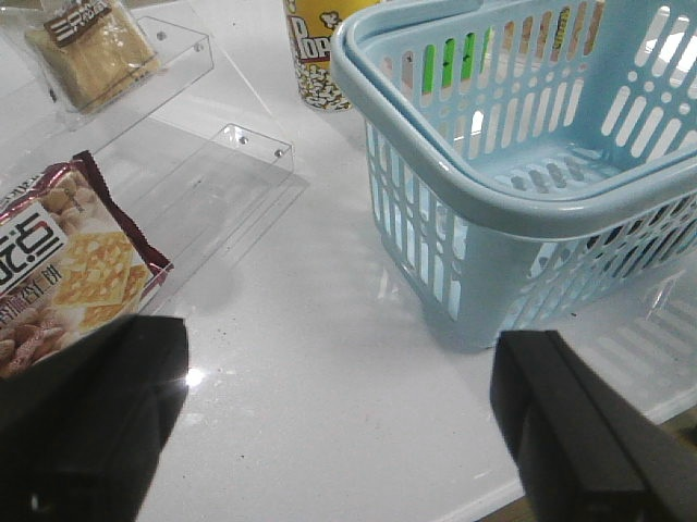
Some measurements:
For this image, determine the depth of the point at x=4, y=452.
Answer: 0.067 meters.
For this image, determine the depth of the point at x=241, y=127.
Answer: 0.602 meters.
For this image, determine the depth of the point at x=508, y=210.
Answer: 0.250 meters.
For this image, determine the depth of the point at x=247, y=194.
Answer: 0.529 meters.
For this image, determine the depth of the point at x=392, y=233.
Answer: 0.437 meters.
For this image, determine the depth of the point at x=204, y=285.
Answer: 0.454 meters.
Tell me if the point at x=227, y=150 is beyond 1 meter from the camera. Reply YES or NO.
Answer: NO.
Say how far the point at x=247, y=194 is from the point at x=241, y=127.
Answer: 0.111 meters.
